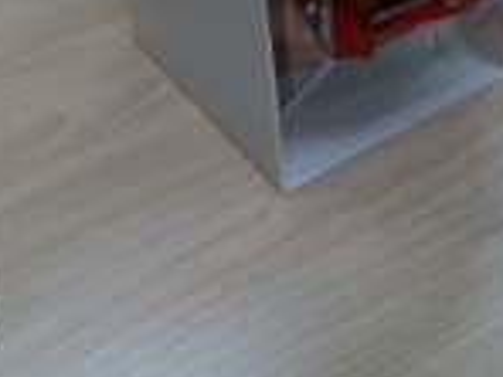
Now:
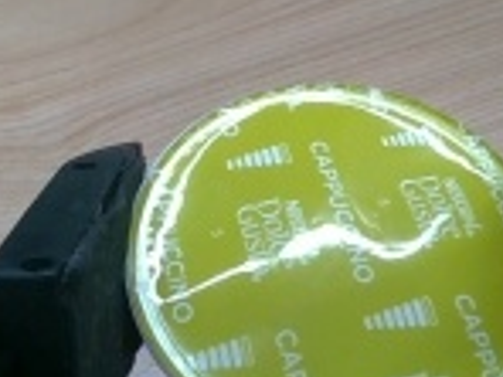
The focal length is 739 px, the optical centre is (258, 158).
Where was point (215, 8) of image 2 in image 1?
out of view
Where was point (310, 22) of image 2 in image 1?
[61, 165]
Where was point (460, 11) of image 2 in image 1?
[167, 143]
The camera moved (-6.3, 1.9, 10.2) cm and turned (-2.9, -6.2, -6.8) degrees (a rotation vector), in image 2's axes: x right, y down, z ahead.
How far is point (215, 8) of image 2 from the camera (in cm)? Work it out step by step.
Same point in image 1: out of view, so can't triangulate
Estimated depth ≈ 21.5 cm
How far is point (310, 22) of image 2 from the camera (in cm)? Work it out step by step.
Same point in image 1: (61, 165)
Lens distortion: small
Without the rotation = (61, 165) rotated by (2.9, 6.2, 6.8) degrees = (147, 110)
Disparity in x = 147 - 310 = -163 px
Pixels from centre = 147 - 258 = -111 px
Depth = (focal length * move right - pixels from centre * move ahead) / disparity = (739 * (-6.3) - (-111) * 10.2) / (-163) = (-4655.7 - (-1132.2)) / (-163) = -3523.5 / (-163) = 21.6 cm
